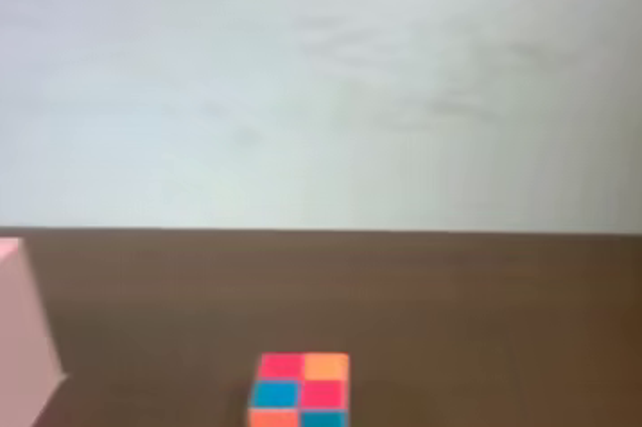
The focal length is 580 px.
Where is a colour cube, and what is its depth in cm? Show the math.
Pixel: (296, 415)
Edge pixels: (250, 415), (347, 415)
Size in the image = 347 − 250 = 97 px
Real size ≈ 5.1 cm
Distance = focal length × real size / size in the image = 580 × 5.1 / 97 = 30.5 cm
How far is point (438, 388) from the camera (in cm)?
40.3
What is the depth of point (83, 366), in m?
0.406
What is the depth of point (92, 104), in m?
0.557
